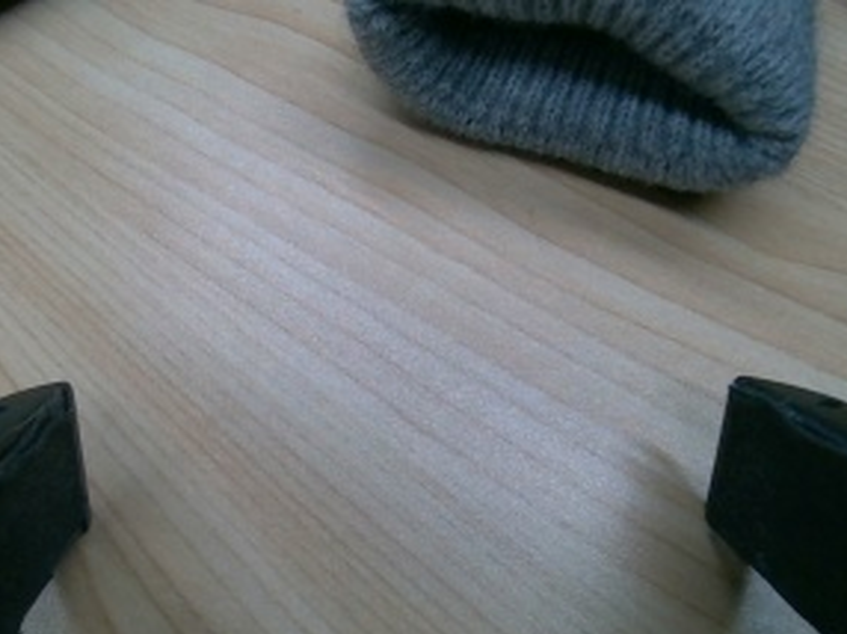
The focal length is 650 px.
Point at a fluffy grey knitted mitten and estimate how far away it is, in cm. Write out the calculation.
Position in the image: (653, 90)
Edge pixels: (401, 96), (812, 96)
Apparent size = 812 - 401 = 411 px
Actual size ~ 6.8 cm
Depth = focal length * actual size / apparent size = 650 * 6.8 / 411 = 10.8 cm
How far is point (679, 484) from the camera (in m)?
0.10
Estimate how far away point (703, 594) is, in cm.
9.1
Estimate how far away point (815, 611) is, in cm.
6.8
